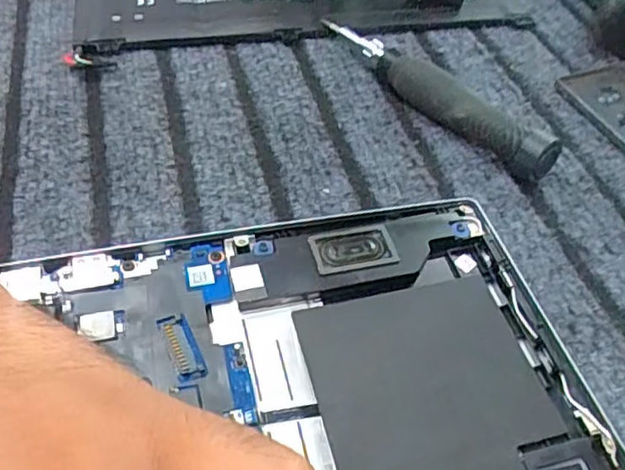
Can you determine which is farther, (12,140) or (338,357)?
(12,140)

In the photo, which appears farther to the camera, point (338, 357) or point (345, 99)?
point (345, 99)

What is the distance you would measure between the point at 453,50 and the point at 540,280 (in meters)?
0.159

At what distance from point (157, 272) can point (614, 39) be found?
10.95 inches

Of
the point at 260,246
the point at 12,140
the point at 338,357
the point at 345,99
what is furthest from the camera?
the point at 345,99

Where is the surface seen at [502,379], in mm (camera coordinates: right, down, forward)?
(60, 45, 192)

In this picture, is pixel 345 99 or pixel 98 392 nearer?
pixel 98 392

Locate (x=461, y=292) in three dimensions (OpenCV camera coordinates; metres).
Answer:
(0.052, 0.020, 0.214)

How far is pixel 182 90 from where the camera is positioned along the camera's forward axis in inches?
11.70

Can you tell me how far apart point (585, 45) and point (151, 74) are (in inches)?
9.37

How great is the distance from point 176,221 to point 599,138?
200 millimetres

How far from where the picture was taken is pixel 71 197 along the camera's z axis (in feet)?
0.812

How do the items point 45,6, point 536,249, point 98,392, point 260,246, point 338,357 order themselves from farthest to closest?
point 45,6, point 536,249, point 260,246, point 338,357, point 98,392

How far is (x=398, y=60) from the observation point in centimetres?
29.5

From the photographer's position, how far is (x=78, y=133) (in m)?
0.274

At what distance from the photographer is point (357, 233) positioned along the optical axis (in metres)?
0.223

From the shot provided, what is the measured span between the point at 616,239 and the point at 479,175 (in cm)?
6.1

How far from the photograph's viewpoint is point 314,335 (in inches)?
7.86

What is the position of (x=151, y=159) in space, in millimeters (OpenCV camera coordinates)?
(-69, -33, 264)

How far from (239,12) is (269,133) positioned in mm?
101

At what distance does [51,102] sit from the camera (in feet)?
0.935

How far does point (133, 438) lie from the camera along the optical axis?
11.0 cm

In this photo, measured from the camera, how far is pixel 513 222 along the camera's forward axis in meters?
0.251
